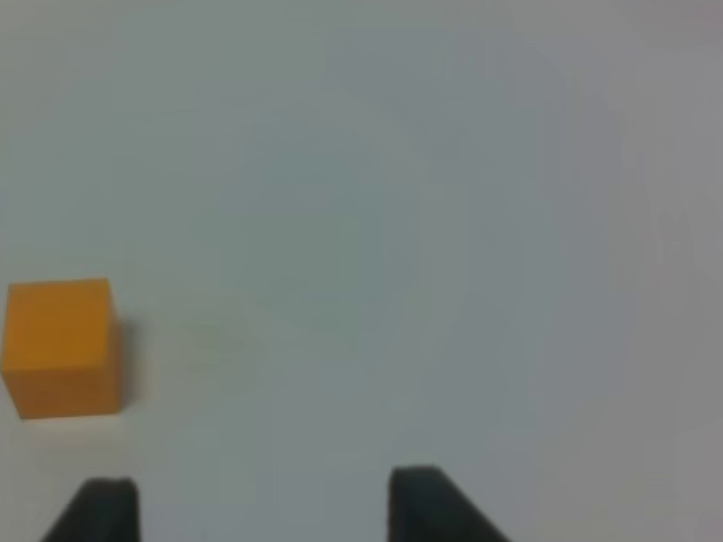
[request] Width across the orange block, please.
A. 1.0 centimetres
B. 2.9 centimetres
C. 1.7 centimetres
D. 4.9 centimetres
[reply] D.
[request] Camera distance of the orange block?
A. 37.4 centimetres
B. 25.5 centimetres
[reply] A.
